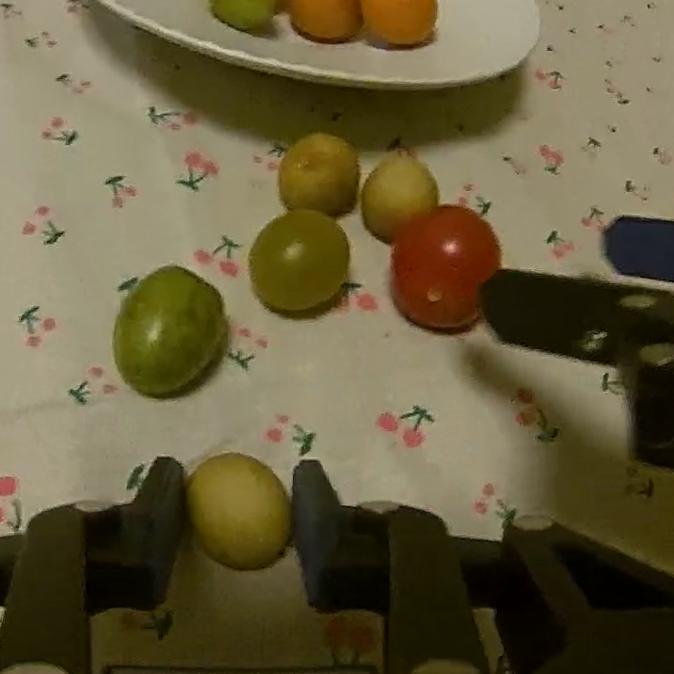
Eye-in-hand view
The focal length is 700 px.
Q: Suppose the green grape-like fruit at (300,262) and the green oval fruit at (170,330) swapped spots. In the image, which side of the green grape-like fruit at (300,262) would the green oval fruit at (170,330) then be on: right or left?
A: right
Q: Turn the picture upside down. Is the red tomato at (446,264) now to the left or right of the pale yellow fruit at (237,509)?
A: left
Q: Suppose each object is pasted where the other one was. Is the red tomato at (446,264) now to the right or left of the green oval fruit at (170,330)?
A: left
